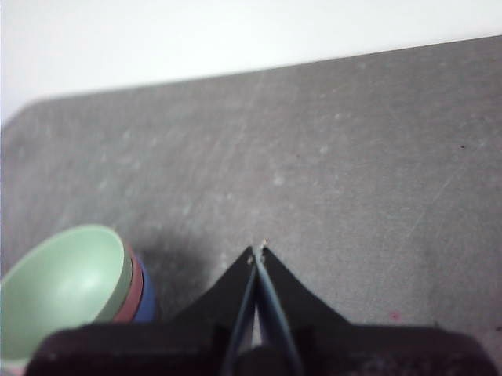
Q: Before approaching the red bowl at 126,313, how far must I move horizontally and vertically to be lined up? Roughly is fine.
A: 12 cm to the left, then 16 cm down
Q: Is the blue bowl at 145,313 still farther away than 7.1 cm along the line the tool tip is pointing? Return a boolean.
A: True
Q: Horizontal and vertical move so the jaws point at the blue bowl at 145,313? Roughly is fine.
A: 11 cm to the left, then 18 cm down
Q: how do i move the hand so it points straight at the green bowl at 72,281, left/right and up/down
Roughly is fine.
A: 21 cm to the left, then 18 cm down
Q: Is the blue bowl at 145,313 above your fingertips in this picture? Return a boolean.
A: False
